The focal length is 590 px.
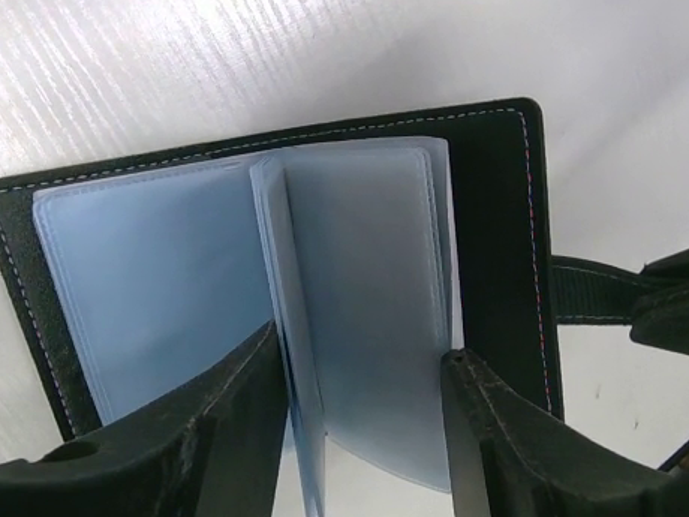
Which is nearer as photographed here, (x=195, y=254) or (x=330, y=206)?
(x=330, y=206)

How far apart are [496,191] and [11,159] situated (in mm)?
122

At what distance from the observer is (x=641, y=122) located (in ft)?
0.768

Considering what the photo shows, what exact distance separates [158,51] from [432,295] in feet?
0.329

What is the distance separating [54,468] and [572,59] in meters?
0.211

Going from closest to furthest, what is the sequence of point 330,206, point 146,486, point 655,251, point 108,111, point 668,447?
point 146,486 < point 330,206 < point 108,111 < point 655,251 < point 668,447

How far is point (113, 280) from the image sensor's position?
0.159 m

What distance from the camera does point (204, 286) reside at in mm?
166

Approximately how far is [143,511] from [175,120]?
0.126 metres

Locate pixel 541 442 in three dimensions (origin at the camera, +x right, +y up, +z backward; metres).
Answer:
(0.028, -0.027, -0.081)

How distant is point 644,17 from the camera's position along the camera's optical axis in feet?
0.739

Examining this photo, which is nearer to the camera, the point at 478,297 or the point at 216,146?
the point at 478,297

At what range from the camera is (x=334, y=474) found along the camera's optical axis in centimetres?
20.8

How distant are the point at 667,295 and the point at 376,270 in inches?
2.67

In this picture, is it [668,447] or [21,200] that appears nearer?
[21,200]

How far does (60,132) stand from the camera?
159mm

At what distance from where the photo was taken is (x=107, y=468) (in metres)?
0.075

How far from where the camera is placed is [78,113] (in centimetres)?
16.0

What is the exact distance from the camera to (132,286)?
16.1cm

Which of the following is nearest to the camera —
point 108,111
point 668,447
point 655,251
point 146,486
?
point 146,486

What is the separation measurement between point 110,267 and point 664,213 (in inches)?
8.77

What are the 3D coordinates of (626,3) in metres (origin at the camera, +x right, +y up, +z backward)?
(0.109, 0.098, -0.221)

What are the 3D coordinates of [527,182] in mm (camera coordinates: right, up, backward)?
(44, 18, -139)
